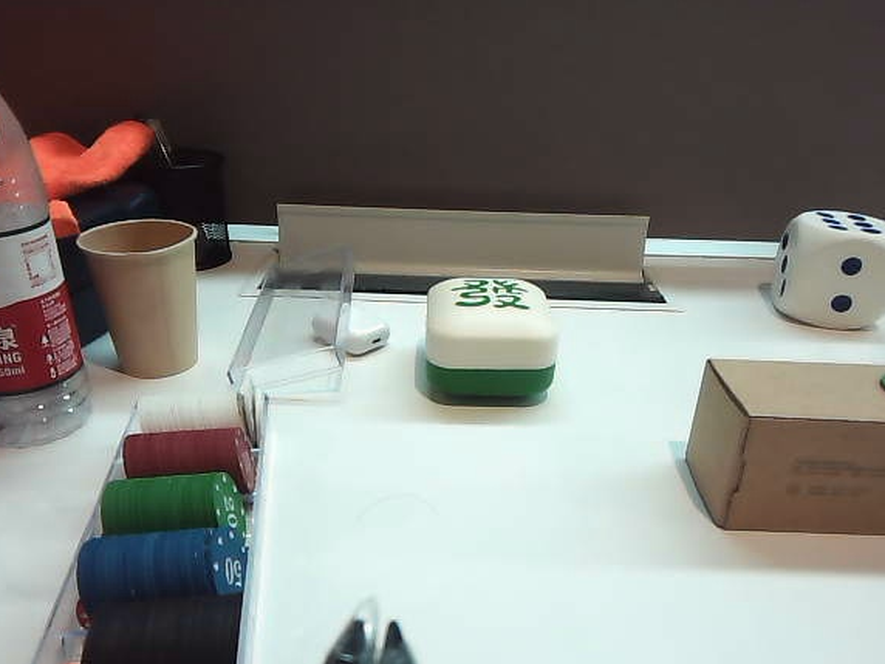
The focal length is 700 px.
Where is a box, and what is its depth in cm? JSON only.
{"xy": [800, 444], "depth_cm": 34.2}
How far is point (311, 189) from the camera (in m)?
0.732
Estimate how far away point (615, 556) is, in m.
0.344
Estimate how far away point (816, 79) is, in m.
0.672
